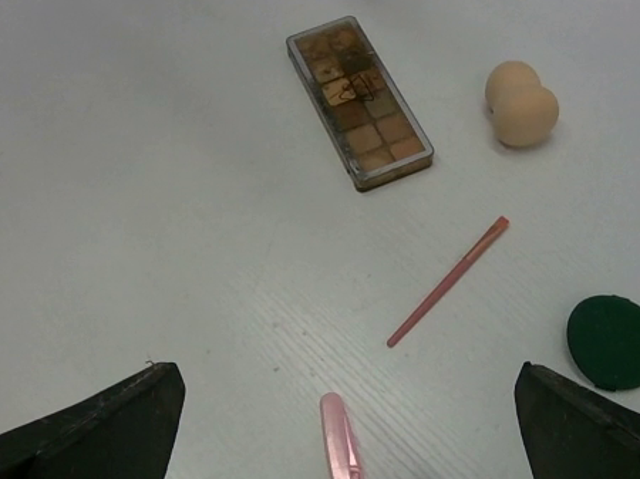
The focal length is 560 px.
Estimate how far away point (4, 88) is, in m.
0.39
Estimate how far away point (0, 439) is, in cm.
9.2
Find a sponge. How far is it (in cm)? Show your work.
Pixel: (521, 104)
Endpoints: (521, 61), (521, 148)
Size in the image = 148 − 61 = 87 px
Physical size ≈ 5.2 cm
Distance from the camera = focal length × physical size / size in the image = 560 × 5.2 / 87 = 33.5 cm
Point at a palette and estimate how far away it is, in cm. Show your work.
Pixel: (360, 101)
Endpoints: (322, 121), (393, 83)
Size in the image = √((393 − 322)² + (121 − 83)²) = 81 px
Physical size ≈ 5.4 cm
Distance from the camera = focal length × physical size / size in the image = 560 × 5.4 / 81 = 37.3 cm
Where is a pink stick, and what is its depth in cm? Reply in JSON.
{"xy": [347, 471], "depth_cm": 27.9}
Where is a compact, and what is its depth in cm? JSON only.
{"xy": [615, 343], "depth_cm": 29.2}
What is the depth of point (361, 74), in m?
0.37
